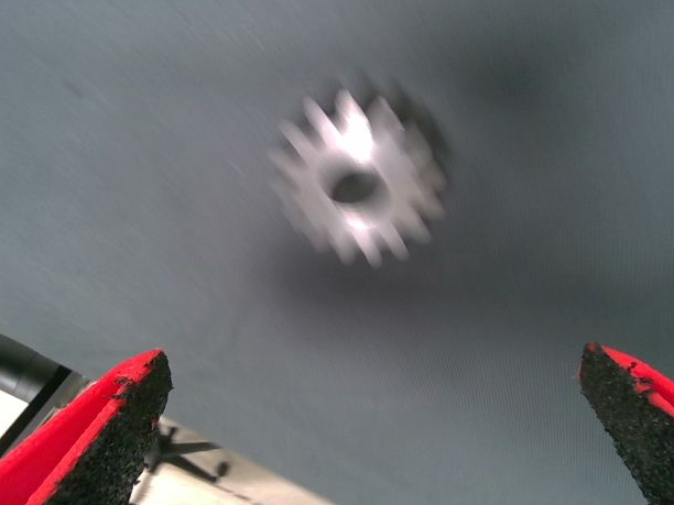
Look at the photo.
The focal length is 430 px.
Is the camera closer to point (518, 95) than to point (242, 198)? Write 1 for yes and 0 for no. 1
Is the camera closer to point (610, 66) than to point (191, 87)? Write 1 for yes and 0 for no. 1
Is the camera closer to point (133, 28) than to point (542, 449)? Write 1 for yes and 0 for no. 1
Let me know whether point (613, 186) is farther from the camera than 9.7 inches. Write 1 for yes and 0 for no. 0
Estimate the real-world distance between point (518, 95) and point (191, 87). From point (518, 95) to point (191, 87) it is 3.5 inches.
